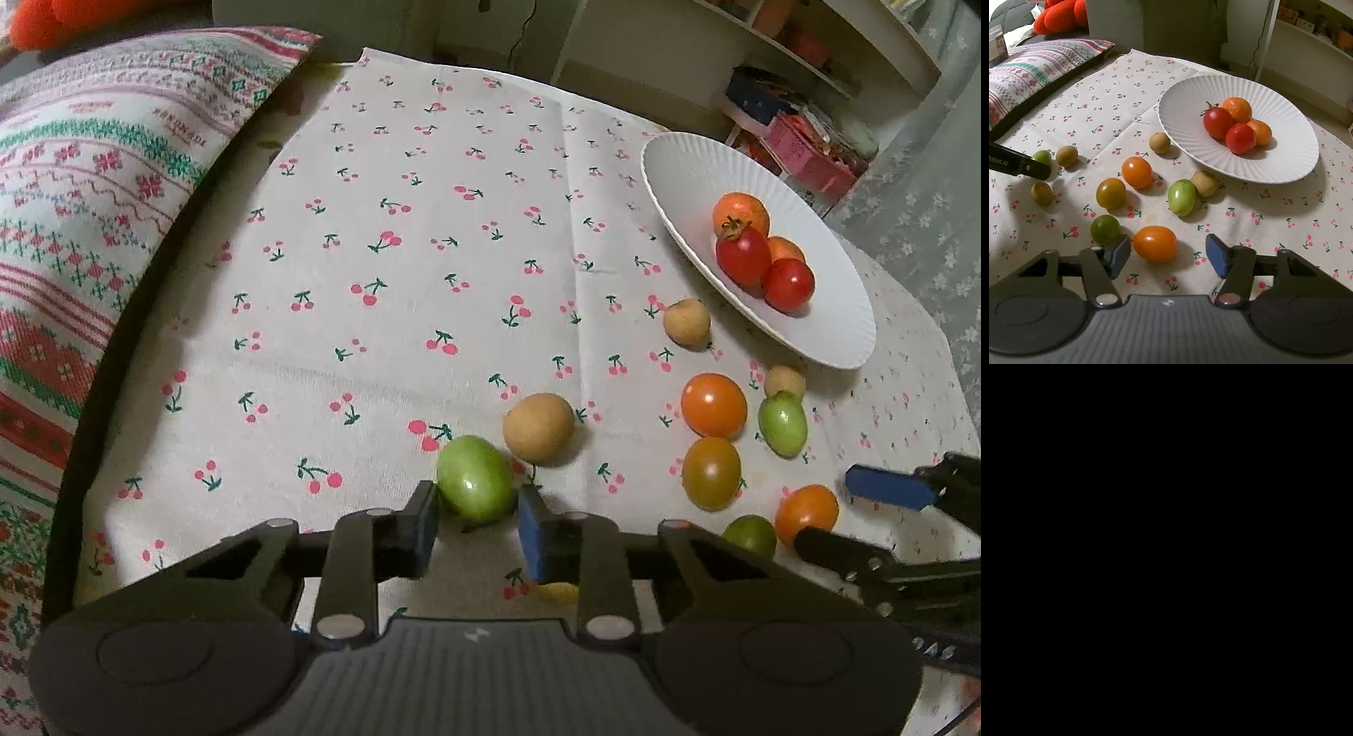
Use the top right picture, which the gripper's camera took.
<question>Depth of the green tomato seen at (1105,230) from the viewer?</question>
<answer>approx. 0.166 meters</answer>
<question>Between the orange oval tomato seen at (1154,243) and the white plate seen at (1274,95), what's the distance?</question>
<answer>approx. 0.276 meters</answer>
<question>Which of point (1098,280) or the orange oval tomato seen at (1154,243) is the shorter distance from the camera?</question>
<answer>point (1098,280)</answer>
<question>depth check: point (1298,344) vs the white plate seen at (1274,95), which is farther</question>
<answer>the white plate seen at (1274,95)</answer>
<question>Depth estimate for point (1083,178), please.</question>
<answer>approx. 0.219 meters</answer>
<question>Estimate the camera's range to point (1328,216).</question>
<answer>approx. 0.202 meters</answer>
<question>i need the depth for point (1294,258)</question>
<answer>approx. 0.075 meters</answer>
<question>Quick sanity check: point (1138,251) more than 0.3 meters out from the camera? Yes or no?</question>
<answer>no</answer>
